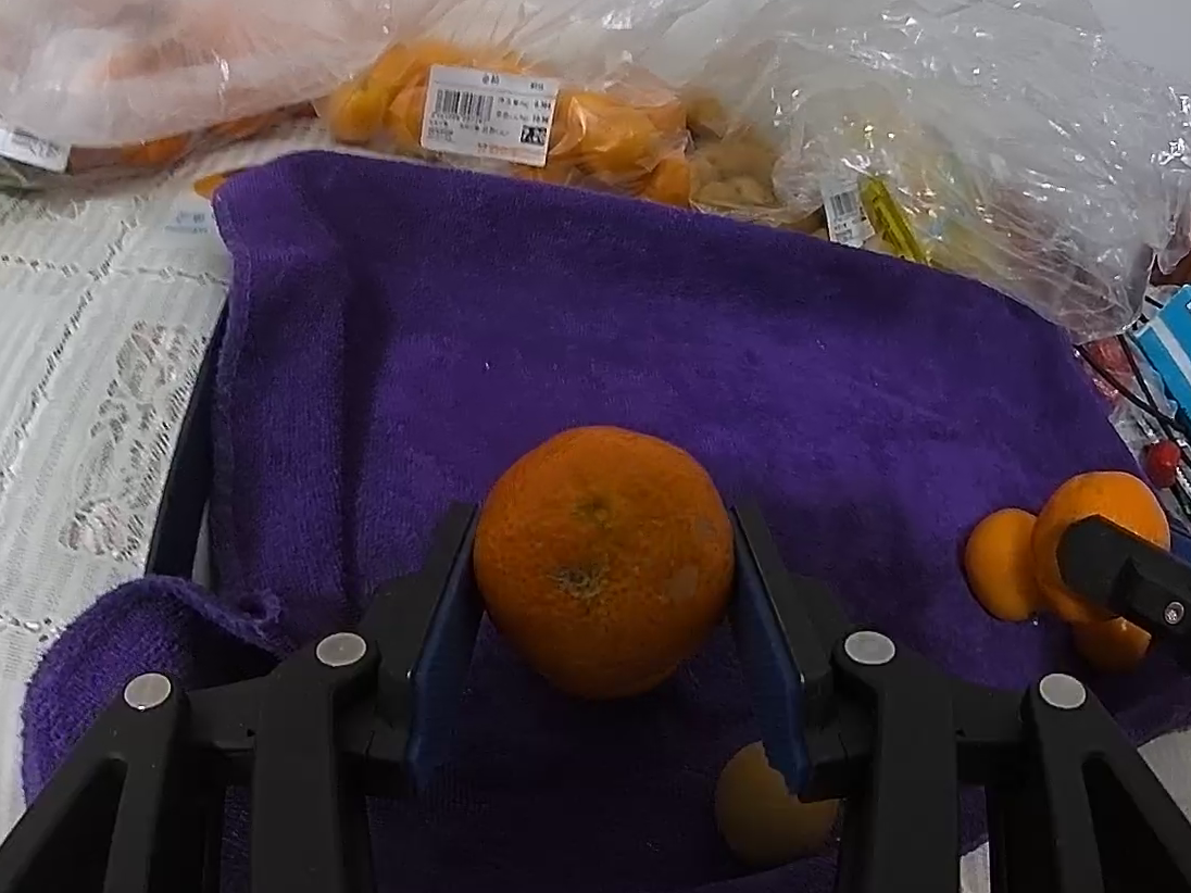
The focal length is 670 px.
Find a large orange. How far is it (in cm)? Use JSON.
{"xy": [605, 556], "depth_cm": 9.5}
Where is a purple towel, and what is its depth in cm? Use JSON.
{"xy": [418, 321], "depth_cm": 19.9}
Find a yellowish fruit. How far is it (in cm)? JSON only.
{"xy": [768, 826], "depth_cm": 10.1}
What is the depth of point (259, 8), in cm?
15.1
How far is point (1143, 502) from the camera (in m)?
0.130
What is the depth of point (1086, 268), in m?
0.257
